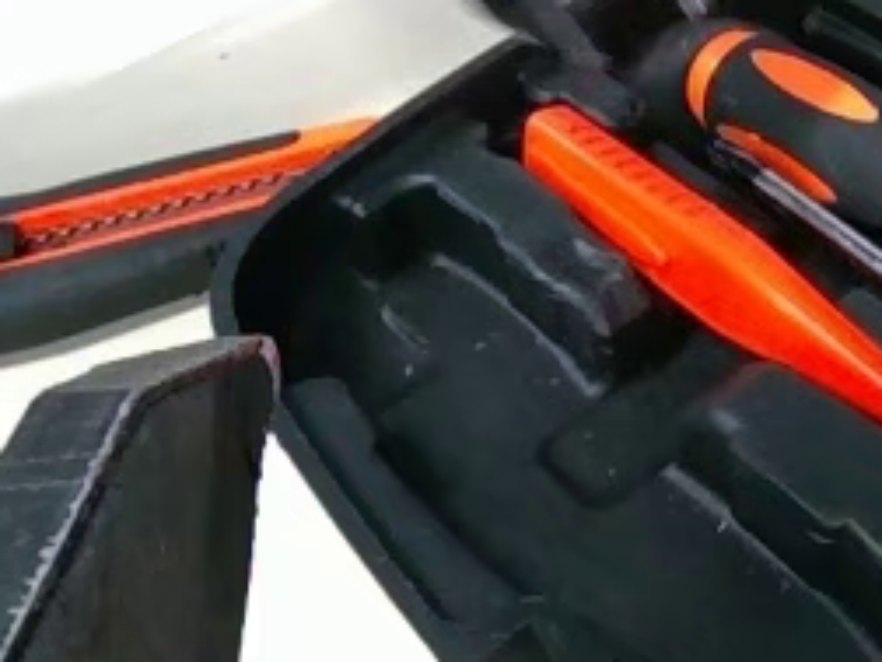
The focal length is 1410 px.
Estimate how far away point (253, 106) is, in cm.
31.4
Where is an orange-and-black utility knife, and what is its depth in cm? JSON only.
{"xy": [1, 278], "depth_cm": 27.1}
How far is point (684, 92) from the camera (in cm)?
26.6
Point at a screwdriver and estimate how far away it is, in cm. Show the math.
Position in the image: (670, 229)
Endpoints: (758, 355), (812, 287)
Apparent span = sqrt((812 - 758)**2 + (355 - 287)**2) = 87 px
Real span ~ 1.4 cm
Distance from the camera = focal length * real span / apparent span = 1410 * 1.4 / 87 = 22.7 cm
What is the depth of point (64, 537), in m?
0.07
